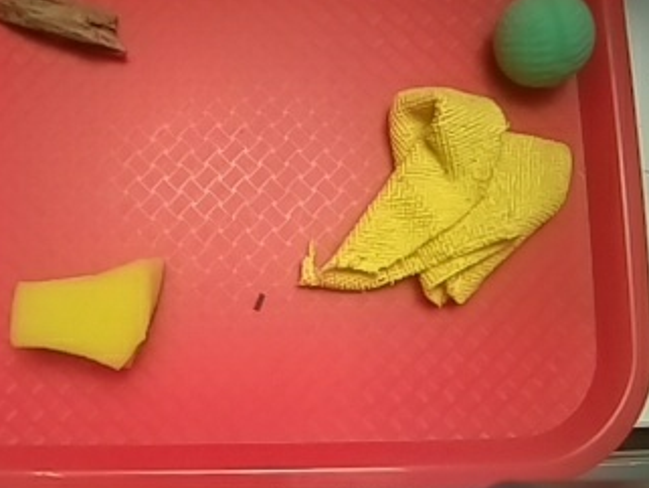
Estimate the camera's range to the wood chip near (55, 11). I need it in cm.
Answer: Roughly 28.4 cm
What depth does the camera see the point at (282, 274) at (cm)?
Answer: Roughly 30.0 cm
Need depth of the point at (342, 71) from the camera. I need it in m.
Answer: Roughly 0.319 m
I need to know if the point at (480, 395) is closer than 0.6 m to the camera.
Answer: Yes
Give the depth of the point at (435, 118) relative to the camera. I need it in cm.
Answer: Roughly 30.4 cm
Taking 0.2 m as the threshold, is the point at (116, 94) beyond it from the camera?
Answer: Yes
